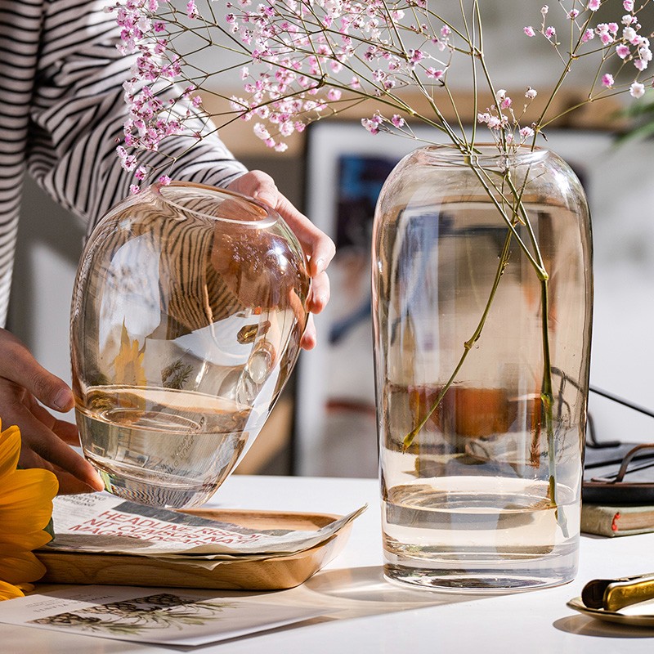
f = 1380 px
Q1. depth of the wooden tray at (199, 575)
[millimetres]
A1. 916 millimetres

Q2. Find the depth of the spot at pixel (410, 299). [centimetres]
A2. 90.5 centimetres

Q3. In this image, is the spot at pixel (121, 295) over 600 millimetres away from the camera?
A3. yes

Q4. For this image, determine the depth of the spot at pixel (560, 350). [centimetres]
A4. 90.2 centimetres

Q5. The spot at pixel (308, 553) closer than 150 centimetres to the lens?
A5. yes

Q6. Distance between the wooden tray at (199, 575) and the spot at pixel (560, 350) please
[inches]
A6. 11.0 inches

